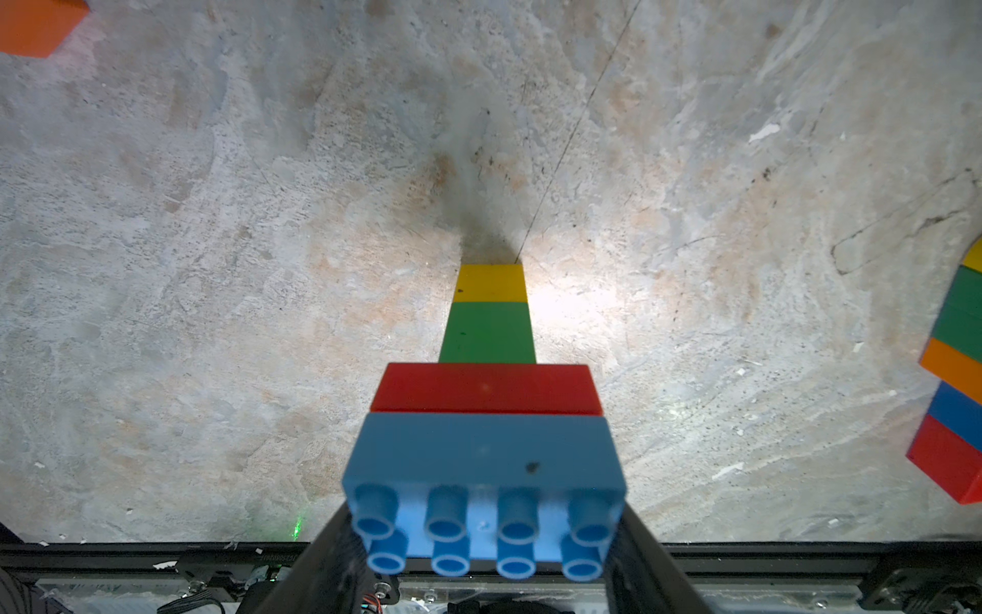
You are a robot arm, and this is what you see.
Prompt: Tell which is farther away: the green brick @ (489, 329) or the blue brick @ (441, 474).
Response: green brick

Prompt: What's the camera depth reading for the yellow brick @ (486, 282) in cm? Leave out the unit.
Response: 15.9

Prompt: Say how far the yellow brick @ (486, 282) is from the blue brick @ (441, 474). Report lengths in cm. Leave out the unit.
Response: 9.5

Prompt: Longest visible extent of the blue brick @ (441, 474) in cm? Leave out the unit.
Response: 6.1

